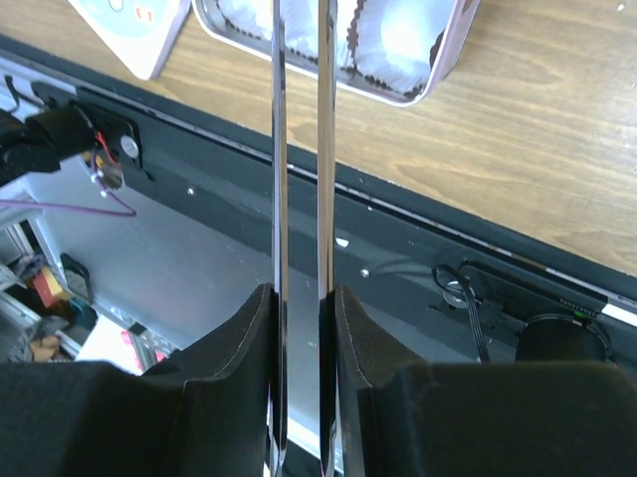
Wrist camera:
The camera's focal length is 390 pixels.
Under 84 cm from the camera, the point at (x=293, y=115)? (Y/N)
Y.
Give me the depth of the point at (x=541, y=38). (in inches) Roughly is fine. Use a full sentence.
The estimated depth of the point at (x=541, y=38) from the camera is 9 in.
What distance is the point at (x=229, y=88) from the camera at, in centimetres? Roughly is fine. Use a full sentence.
The point at (x=229, y=88) sits 38 cm from the camera.
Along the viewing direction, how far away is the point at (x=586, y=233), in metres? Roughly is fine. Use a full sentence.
Relative to the camera, the point at (x=586, y=233) sits at a depth of 0.28 m.
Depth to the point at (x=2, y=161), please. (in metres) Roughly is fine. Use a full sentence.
The point at (x=2, y=161) sits 0.42 m from the camera.
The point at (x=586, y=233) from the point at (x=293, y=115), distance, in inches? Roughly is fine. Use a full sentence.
The straight-line distance between the point at (x=586, y=233) and the point at (x=293, y=115) is 10 in.
